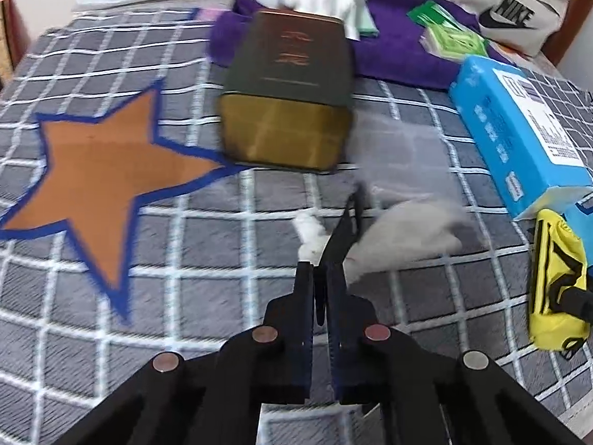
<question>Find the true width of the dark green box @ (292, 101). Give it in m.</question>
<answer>0.075 m</answer>
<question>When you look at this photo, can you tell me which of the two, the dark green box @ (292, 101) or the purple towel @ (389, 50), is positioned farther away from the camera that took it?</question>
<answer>The purple towel</answer>
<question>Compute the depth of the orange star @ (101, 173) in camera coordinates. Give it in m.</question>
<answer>0.183 m</answer>
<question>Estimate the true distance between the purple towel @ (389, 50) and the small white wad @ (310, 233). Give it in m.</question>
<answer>0.194 m</answer>
